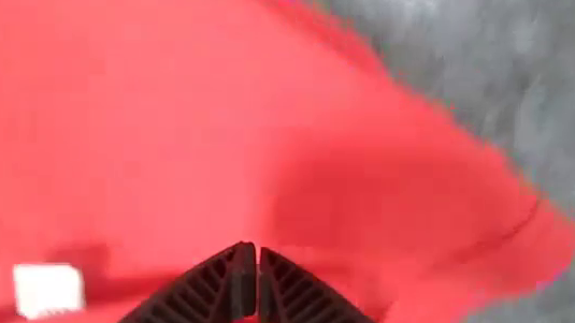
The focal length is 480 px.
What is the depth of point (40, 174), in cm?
15.8
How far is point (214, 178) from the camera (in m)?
0.159
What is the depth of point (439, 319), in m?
0.165
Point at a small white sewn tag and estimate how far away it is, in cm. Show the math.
Location: (47, 289)
Edge pixels: (14, 292), (82, 288)
Span in the image = √((82 − 14)² + (292 − 288)²) = 68 px
Real span ≈ 2.5 cm
Distance = focal length × real span ÷ span in the image = 480 × 2.5 ÷ 68 = 17.6 cm
